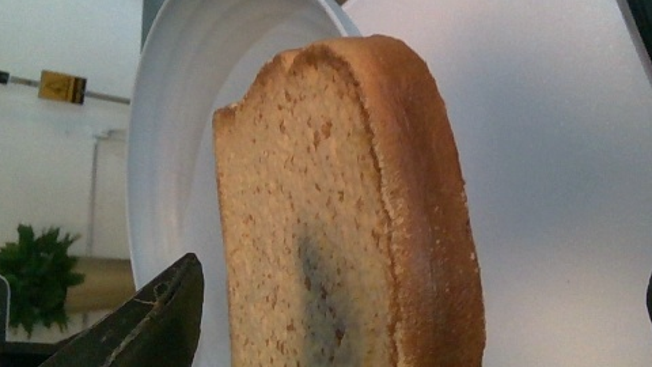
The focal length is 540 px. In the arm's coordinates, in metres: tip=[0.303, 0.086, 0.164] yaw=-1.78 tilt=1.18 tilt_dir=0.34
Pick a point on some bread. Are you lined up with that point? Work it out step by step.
Bread: pixel (341, 257)
Where the gripper would land if it went straight down: (422, 276)
Error right in the picture ≈ -0.021 m
Error up in the picture ≈ 0.007 m
Picture right, in the arm's axes = (cos(yaw), sin(yaw)) = (cos(-1.78), sin(-1.78)) = (-0.208, -0.978)
Picture up, in the arm's axes = (-sin(yaw), cos(yaw)) = (0.978, -0.208)
Move = error right × picture right + error up × picture up = -0.021 × (-0.208, -0.978) + 0.007 × (0.978, -0.208) = (0.011, 0.019) m
Goal = tip + move = (0.303, 0.086) + (0.011, 0.019) = (0.314, 0.105) m
Distance to move = √(0.011² + 0.019²) = 0.022 m
Lined up (within 0.02 m)? 0.022 ≥ 0.02, so no
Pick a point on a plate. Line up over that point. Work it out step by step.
Plate: pixel (184, 123)
Where the gripper would land if it went straight down: (422, 276)
Error right in the picture ≈ -0.179 m
Error up in the picture ≈ 0.098 m
Picture right, in the arm's axes = (cos(yaw), sin(yaw)) = (cos(-1.78), sin(-1.78)) = (-0.208, -0.978)
Picture up, in the arm's axes = (-sin(yaw), cos(yaw)) = (0.978, -0.208)
Move = error right × picture right + error up × picture up = -0.179 × (-0.208, -0.978) + 0.098 × (0.978, -0.208) = (0.133, 0.155) m
Goal = tip + move = (0.303, 0.086) + (0.133, 0.155) = (0.436, 0.241) m
Distance to move = √(0.133² + 0.155²) = 0.204 m
Lined up before moving (within 0.02 m)? 0.204 ≥ 0.02, so no
